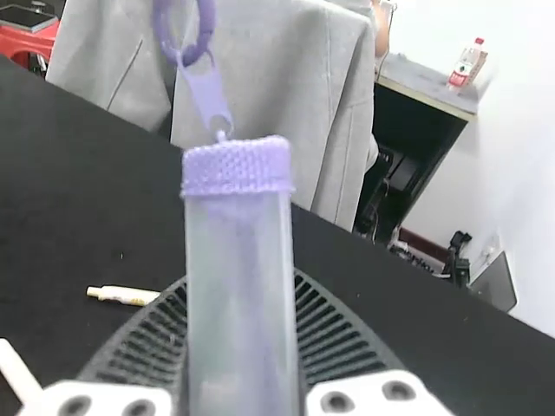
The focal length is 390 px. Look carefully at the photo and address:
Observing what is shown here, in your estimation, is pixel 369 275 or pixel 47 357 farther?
pixel 369 275

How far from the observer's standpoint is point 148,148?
1.555 ft

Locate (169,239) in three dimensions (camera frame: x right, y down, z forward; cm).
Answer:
(-11.1, 3.0, 37.7)

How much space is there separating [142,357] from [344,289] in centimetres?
32.6

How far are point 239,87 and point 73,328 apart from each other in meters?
0.443

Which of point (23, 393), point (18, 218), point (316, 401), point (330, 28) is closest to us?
point (316, 401)

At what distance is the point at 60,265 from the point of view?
32.2 centimetres

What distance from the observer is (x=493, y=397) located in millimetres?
353

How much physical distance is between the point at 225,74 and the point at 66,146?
277mm

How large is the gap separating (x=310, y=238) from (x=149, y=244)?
0.174m

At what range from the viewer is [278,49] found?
1.927 ft

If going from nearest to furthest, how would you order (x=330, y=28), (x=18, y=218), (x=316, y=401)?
(x=316, y=401) < (x=18, y=218) < (x=330, y=28)

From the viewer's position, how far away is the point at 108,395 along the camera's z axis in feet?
0.243

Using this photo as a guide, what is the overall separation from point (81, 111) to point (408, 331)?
0.460 m

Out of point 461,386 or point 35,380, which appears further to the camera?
point 461,386

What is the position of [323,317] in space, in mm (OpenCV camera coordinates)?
(10, 28, 99)

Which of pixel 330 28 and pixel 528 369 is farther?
pixel 330 28

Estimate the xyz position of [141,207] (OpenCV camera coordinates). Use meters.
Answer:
(-0.144, -0.001, 0.396)

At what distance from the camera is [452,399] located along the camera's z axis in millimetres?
338

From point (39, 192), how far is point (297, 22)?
40.9 centimetres

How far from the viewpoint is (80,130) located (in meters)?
0.462

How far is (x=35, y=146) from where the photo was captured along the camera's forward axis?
41.8 centimetres

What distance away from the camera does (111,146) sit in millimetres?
455
